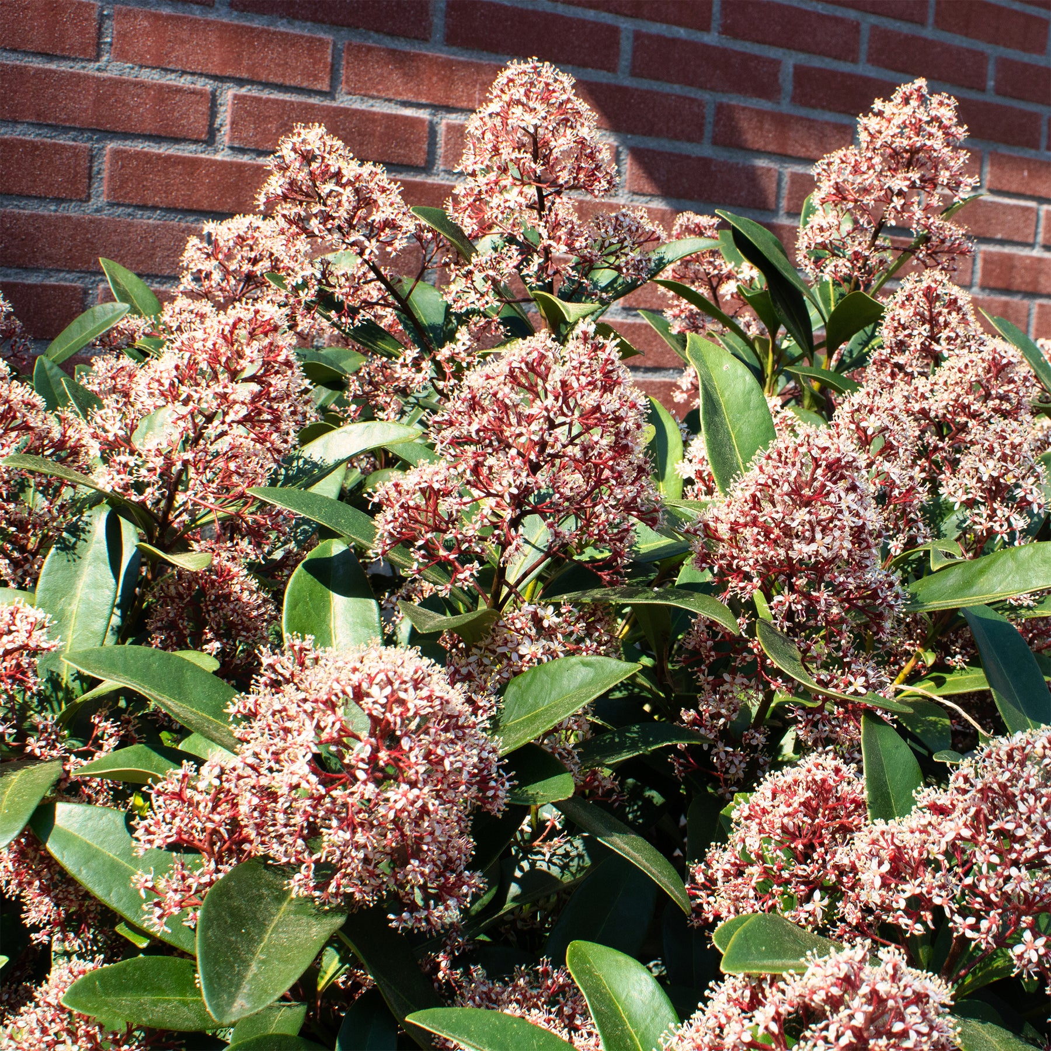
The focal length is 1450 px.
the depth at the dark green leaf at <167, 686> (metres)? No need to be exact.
approx. 0.65 metres
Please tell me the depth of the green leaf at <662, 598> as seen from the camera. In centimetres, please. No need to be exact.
approx. 67 centimetres
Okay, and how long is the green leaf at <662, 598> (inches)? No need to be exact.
approx. 3 inches
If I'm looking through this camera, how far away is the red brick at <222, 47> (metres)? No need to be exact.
approx. 1.32 metres
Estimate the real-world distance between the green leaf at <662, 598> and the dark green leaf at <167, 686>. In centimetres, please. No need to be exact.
approx. 23 centimetres
